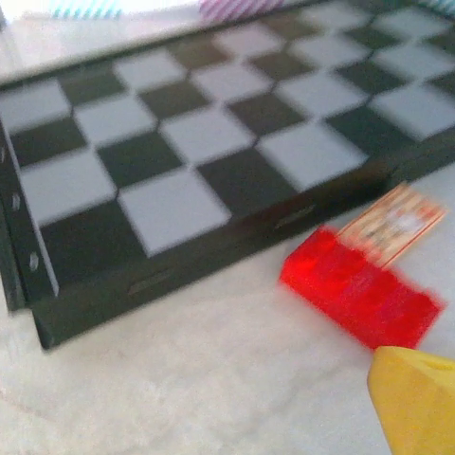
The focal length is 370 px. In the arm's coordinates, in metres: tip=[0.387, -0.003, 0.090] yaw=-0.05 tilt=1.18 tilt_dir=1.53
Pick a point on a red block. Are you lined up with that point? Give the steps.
Red block: pixel (359, 294)
Going straight down, the gripper lands at: (184, 439)
Error right in the image ≈ 0.078 m
Error up in the image ≈ 0.052 m
Image right, in the arm's axes = (cos(yaw), sin(yaw)) = (cos(-0.05), sin(-0.05)) = (0.999, -0.050)
Image up, in the arm's axes = (-sin(yaw), cos(yaw)) = (0.050, 0.999)
Move = error right × image right + error up × image up = 0.078 × (0.999, -0.050) + 0.052 × (0.050, 0.999) = (0.081, 0.048) m
Target = tip + move = (0.387, -0.003) + (0.081, 0.048) = (0.468, 0.045) m
Length of the move = √(0.081² + 0.048²) = 0.094 m
Lined up (within 0.02 m)? 0.094 ≥ 0.02, so no
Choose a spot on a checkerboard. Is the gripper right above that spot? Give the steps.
Checkerboard: pixel (193, 161)
Going straight down, the gripper lands at: (184, 439)
Error right in the image ≈ 0.007 m
Error up in the image ≈ 0.118 m
Image right, in the arm's axes = (cos(yaw), sin(yaw)) = (cos(-0.05), sin(-0.05)) = (0.999, -0.050)
Image up, in the arm's axes = (-sin(yaw), cos(yaw)) = (0.050, 0.999)
Move = error right × image right + error up × image up = 0.007 × (0.999, -0.050) + 0.118 × (0.050, 0.999) = (0.013, 0.118) m
Target = tip + move = (0.387, -0.003) + (0.013, 0.118) = (0.400, 0.115) m
Length of the move = √(0.013² + 0.118²) = 0.119 m
Lined up (within 0.02 m)? 0.119 ≥ 0.02, so no
